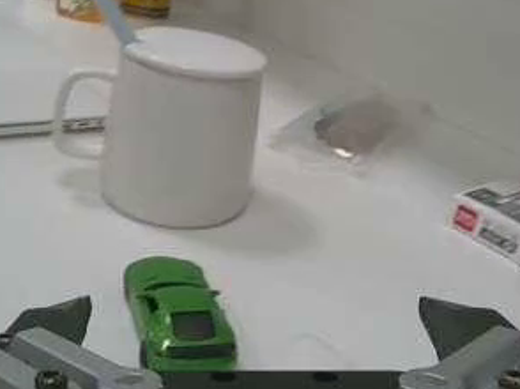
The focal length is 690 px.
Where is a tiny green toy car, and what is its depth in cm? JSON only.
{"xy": [186, 333], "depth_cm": 27.3}
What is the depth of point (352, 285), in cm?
36.9
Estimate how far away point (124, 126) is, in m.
0.383
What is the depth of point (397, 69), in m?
0.712
